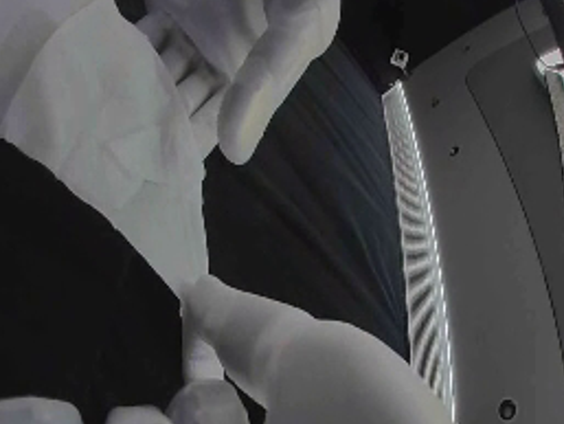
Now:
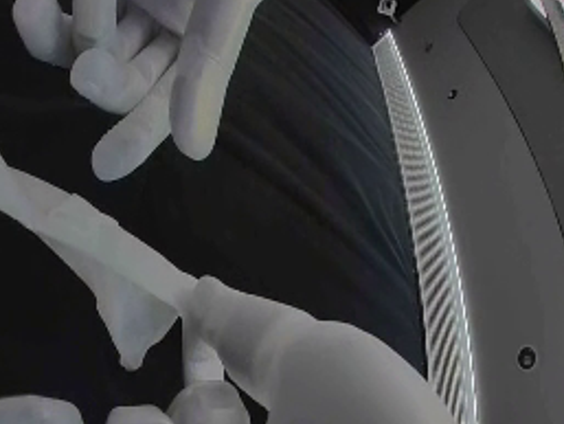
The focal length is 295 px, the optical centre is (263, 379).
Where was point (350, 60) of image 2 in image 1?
[359, 106]
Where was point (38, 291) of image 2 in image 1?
[43, 279]
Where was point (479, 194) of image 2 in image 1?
[472, 249]
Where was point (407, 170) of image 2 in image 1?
[404, 218]
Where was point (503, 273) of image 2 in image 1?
[490, 327]
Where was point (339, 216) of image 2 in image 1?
[336, 255]
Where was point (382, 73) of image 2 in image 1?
[389, 122]
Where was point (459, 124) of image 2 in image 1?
[458, 180]
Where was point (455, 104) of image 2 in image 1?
[455, 160]
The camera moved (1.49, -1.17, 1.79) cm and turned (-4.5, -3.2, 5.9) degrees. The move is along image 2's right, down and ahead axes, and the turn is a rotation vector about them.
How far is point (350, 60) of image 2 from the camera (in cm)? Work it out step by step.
Match in image 1: (359, 106)
Lens distortion: too large to triangulate
Estimated depth ≈ 143.3 cm
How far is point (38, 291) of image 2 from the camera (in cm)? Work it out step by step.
Match in image 1: (43, 279)
Lens distortion: too large to triangulate
Estimated depth ≈ 43.5 cm
